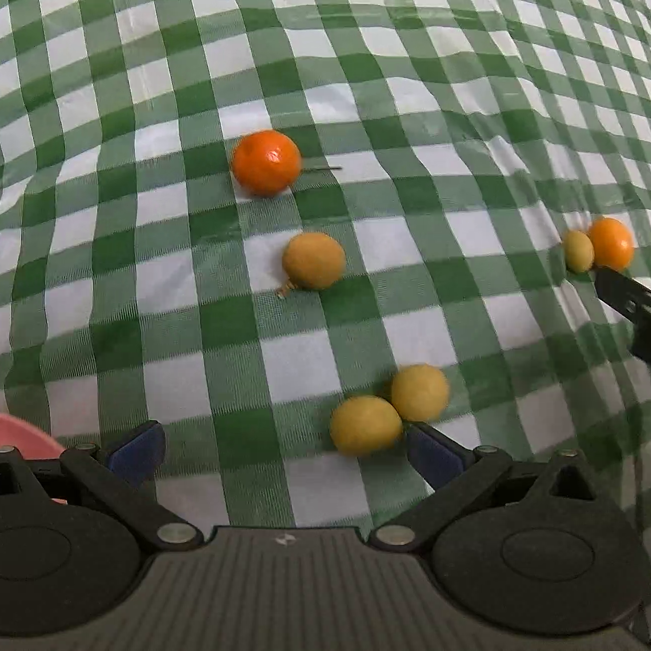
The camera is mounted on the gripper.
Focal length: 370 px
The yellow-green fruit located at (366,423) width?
roughly 2.9 centimeters
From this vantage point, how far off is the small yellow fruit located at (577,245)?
Approximately 18.3 centimeters.
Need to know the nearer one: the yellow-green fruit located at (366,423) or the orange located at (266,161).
It's the yellow-green fruit.
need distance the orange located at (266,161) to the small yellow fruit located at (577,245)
20.4 centimeters or so.
